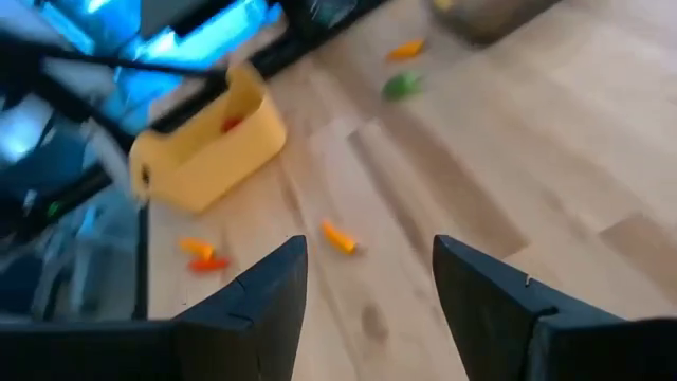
Is pixel [111, 25] or is pixel [24, 211] the farther one from the camera?
Pixel [111, 25]
How much farther than pixel [511, 308] is pixel [268, 125] from the camera? A rough figure will do.
Roughly 36 cm
Quick check: how far is pixel [111, 25] from pixel [511, 308]? A rough figure will do.
Roughly 350 cm
what is distance of pixel [354, 322] to the camera
A rough figure will do.
Roughly 31 cm
